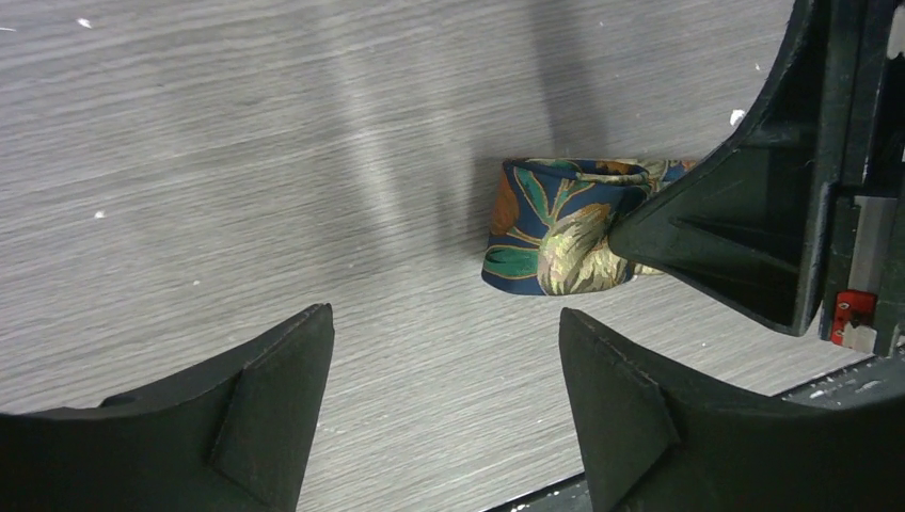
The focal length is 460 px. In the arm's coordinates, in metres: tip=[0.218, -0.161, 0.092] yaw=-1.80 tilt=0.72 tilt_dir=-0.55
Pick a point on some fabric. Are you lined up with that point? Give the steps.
Fabric: pixel (564, 197)
Spot straight below the gripper: (403, 265)
Offset right in the picture ≈ 0.059 m
Offset up in the picture ≈ 0.034 m
Picture right, in the arm's axes = (cos(yaw), sin(yaw)) = (cos(-1.80), sin(-1.80)) = (-0.227, -0.974)
Picture up, in the arm's axes = (-sin(yaw), cos(yaw)) = (0.974, -0.227)
Move = offset right × picture right + offset up × picture up = 0.059 × (-0.227, -0.974) + 0.034 × (0.974, -0.227) = (0.020, -0.065) m
New position = tip + move = (0.218, -0.161) + (0.020, -0.065) = (0.238, -0.226) m
Distance to move = √(0.020² + (-0.065)²) = 0.068 m
Lined up (within 0.02 m)? 0.068 ≥ 0.02, so no
